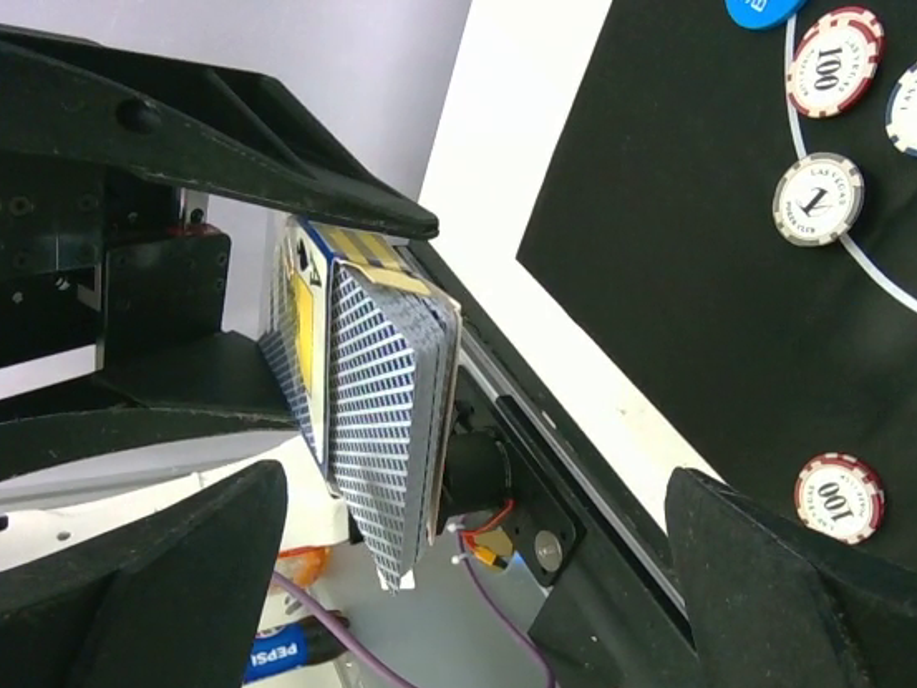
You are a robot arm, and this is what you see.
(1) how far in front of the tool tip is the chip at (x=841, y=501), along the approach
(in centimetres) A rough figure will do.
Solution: 7
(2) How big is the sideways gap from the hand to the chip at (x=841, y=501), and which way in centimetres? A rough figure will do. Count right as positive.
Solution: +16
